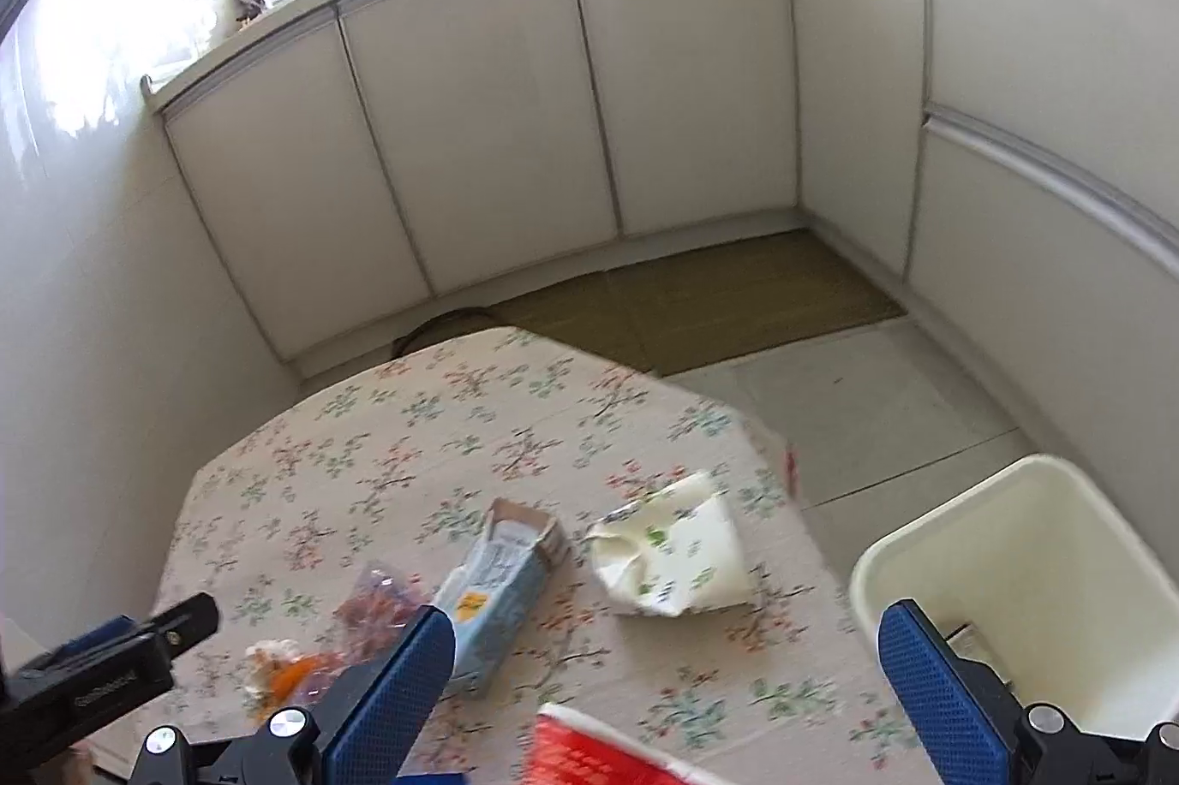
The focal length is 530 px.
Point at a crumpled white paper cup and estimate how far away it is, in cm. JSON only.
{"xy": [677, 557], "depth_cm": 29.0}
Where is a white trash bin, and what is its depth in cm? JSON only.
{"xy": [1044, 583], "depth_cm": 36.5}
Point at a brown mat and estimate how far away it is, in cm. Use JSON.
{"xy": [702, 300], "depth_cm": 97.1}
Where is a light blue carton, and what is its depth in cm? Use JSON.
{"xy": [498, 601], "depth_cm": 27.9}
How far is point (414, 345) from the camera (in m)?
1.006
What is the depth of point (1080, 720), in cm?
32.2
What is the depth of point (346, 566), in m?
0.346
